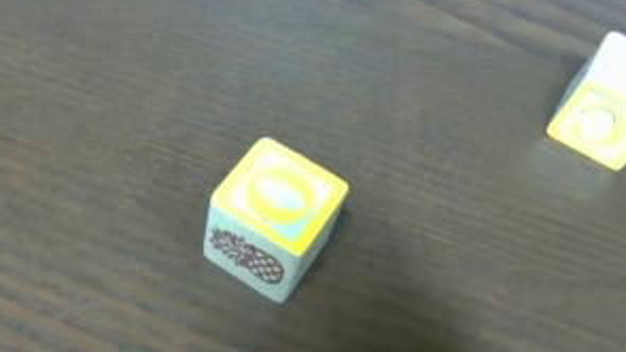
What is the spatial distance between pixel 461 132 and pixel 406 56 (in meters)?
0.040

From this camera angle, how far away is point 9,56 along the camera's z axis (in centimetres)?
24.3

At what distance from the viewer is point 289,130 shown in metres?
0.249

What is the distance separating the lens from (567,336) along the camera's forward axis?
0.222m

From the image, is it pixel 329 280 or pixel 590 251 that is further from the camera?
pixel 590 251

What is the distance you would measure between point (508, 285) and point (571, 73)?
0.109 meters

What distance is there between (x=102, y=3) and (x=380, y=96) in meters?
0.113

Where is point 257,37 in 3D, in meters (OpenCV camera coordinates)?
(-0.022, -0.053, 0.274)

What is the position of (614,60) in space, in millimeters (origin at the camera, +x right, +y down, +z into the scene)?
(103, -39, 257)

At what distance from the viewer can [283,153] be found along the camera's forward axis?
20.1 cm

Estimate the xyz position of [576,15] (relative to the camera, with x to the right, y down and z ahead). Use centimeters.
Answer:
(11.1, -6.8, 32.0)

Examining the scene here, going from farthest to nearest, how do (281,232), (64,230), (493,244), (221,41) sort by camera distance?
(221,41), (493,244), (64,230), (281,232)

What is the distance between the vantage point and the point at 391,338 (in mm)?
208

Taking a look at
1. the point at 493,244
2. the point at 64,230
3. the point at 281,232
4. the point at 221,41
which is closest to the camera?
the point at 281,232

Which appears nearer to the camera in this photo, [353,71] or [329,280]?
[329,280]

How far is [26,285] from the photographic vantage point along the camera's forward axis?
192 millimetres

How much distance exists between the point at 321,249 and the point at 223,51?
9.1cm

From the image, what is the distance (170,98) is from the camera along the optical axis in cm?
24.6

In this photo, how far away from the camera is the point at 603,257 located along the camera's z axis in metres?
0.244

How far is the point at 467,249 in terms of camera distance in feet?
0.766

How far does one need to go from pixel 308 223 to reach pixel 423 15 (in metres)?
0.144

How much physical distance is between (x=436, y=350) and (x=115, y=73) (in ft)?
0.480

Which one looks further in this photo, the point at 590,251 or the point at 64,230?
the point at 590,251
